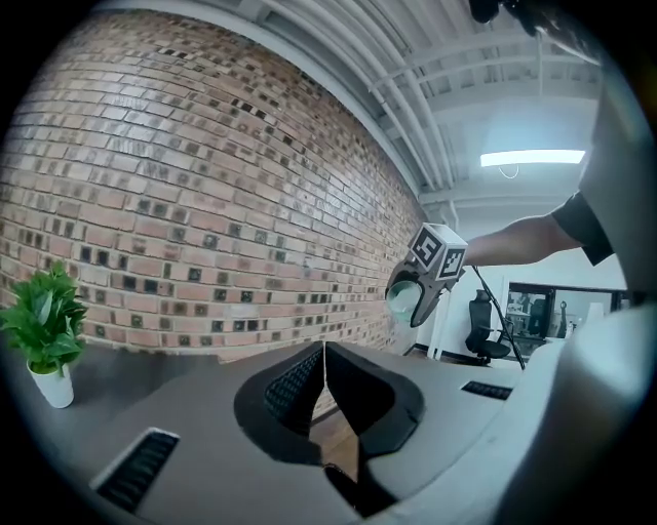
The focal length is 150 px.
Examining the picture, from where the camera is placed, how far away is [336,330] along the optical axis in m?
0.91

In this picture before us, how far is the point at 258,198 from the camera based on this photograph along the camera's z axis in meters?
0.55

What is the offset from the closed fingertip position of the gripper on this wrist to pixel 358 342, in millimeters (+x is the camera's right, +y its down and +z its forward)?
(241, 564, 980)

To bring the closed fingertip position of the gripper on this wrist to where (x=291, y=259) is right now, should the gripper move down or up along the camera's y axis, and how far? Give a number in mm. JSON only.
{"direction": "up", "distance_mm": 64}

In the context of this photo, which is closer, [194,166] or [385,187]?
[194,166]

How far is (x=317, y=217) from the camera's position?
0.76 meters

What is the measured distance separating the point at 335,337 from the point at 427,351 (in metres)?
2.39

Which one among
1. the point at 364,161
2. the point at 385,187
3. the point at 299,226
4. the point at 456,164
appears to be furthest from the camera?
the point at 456,164

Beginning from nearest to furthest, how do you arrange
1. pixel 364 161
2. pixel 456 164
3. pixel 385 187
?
pixel 364 161 → pixel 385 187 → pixel 456 164

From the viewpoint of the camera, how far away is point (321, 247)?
791mm

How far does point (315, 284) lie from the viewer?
2.551ft

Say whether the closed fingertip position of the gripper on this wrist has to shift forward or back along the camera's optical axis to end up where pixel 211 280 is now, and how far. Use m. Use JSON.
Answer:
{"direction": "forward", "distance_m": 0.351}

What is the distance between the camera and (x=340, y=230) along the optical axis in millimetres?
878

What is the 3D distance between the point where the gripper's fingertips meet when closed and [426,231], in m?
0.23

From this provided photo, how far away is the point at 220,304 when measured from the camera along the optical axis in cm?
48.1

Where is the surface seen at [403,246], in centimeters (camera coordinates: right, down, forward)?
(85.8, -17.3, 159.9)

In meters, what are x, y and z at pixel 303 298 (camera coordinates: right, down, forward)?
(-0.109, 0.176, 0.728)

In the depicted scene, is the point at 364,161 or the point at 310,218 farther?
the point at 364,161

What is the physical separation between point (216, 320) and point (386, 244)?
50.50 inches

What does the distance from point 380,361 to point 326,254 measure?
752 mm

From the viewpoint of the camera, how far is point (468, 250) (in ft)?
0.79

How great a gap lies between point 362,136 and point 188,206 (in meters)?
1.26

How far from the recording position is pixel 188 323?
403 millimetres

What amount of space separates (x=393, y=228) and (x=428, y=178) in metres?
1.03

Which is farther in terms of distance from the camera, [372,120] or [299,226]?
[372,120]

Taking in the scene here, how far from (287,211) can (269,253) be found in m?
0.20

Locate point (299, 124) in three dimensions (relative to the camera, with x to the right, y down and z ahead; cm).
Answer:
(-13.8, -71.3, 63.9)
